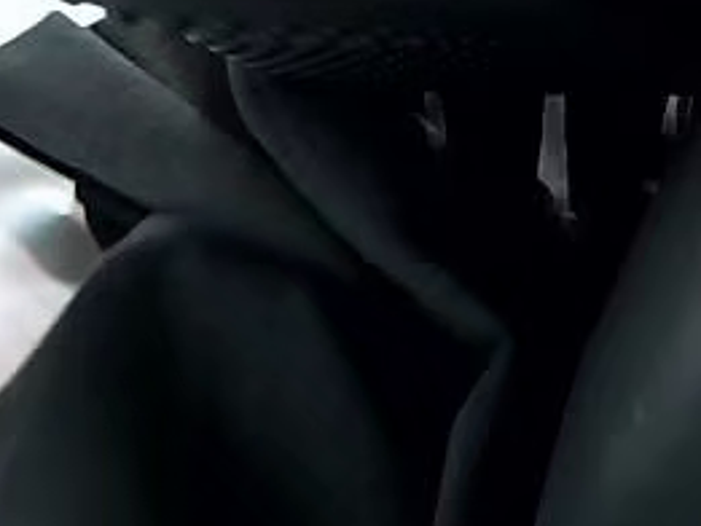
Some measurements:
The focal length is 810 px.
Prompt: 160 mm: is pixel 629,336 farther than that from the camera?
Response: no

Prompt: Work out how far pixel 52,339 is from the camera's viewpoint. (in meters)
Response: 0.117 m

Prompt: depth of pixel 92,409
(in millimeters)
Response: 108 mm

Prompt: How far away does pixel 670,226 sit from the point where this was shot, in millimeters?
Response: 61 mm

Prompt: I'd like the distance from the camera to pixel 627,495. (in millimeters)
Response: 65 mm

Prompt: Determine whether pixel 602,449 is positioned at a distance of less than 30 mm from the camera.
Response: no

